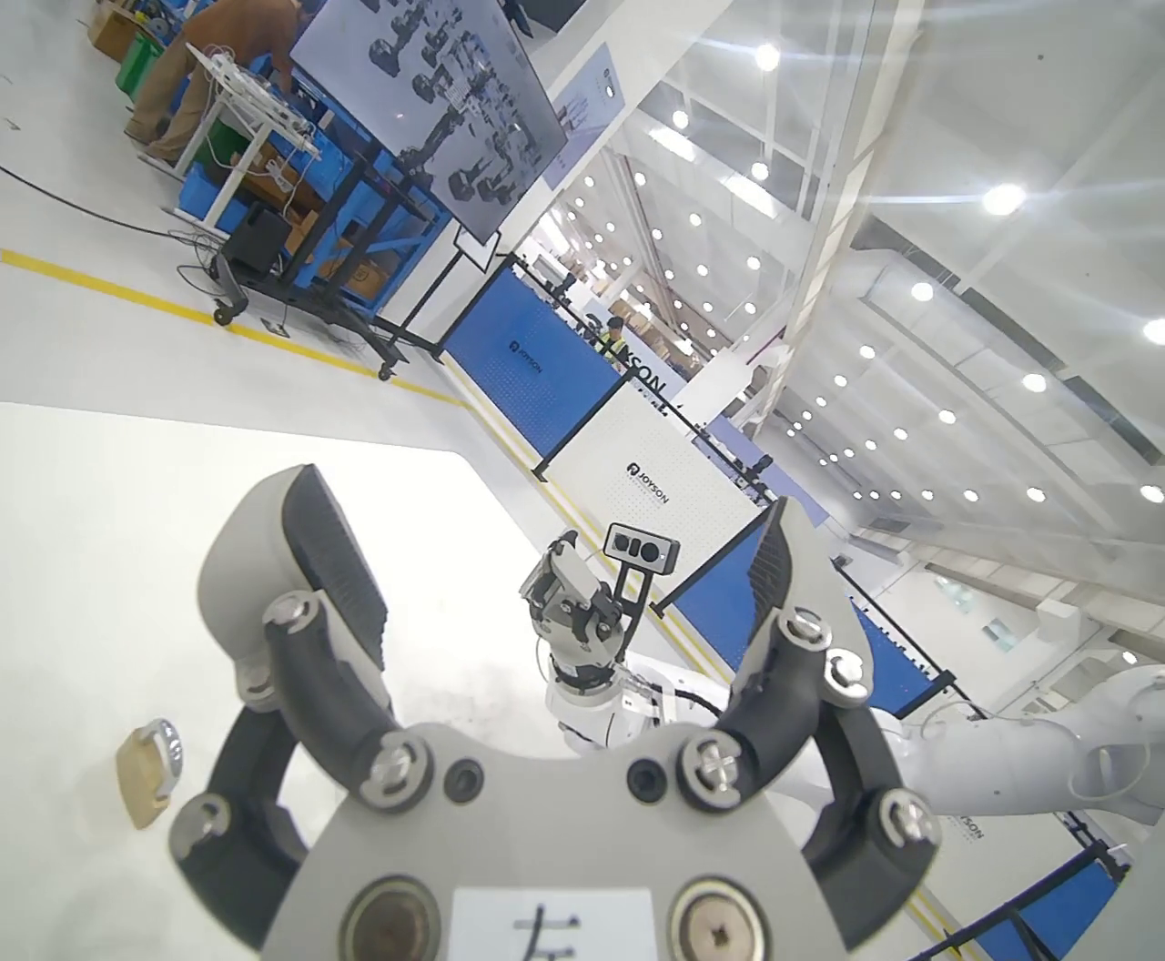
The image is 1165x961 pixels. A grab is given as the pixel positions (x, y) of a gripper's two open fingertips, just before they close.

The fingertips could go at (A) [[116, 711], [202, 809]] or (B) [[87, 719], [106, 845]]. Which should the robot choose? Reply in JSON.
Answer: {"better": "A", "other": "misses"}

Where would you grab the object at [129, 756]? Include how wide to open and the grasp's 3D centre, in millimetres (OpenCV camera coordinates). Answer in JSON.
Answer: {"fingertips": [[116, 781], [184, 749]], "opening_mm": 35, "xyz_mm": [-220, 150, 211]}

